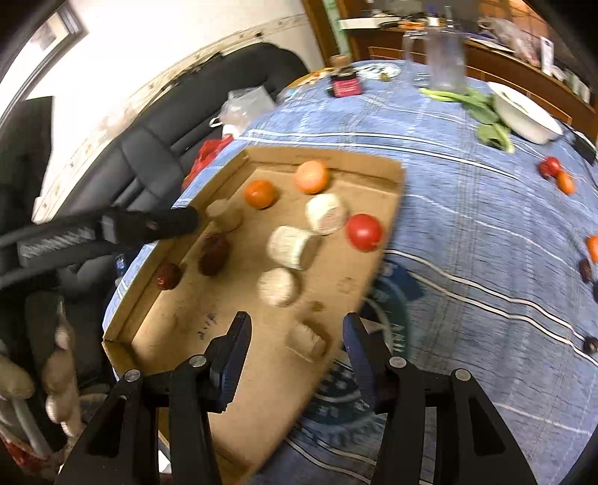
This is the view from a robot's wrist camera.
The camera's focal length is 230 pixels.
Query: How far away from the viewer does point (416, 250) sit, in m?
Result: 0.174 metres.
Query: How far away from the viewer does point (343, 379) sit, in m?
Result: 0.142 metres.
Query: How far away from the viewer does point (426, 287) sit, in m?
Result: 0.157 metres.
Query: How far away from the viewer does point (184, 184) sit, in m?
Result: 0.655 metres.
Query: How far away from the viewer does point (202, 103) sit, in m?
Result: 0.830 metres.
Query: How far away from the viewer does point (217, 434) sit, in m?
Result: 0.139 metres.
